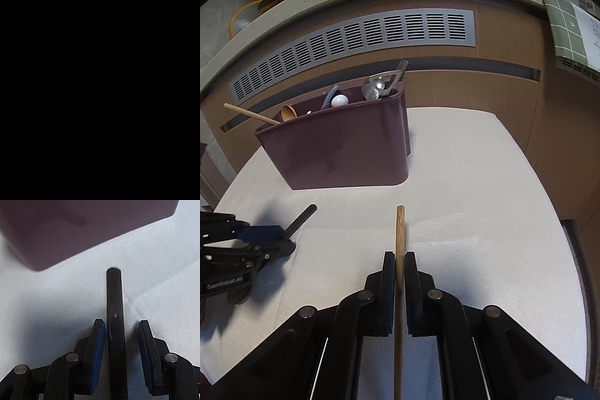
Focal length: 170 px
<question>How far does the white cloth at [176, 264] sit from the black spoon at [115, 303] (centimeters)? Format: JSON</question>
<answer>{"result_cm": 6.8}</answer>
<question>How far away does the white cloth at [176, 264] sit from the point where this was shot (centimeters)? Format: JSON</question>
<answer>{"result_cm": 14.4}</answer>
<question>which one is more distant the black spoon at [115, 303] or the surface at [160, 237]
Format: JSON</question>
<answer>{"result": "surface at [160, 237]"}</answer>
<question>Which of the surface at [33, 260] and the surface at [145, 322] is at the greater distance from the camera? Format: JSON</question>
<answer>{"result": "surface at [33, 260]"}</answer>
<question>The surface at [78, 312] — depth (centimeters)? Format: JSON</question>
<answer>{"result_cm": 13.6}</answer>
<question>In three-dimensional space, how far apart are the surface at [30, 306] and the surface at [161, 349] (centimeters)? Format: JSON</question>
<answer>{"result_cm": 11.0}</answer>
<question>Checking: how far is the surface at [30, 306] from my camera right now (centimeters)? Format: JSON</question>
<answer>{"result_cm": 14.2}</answer>
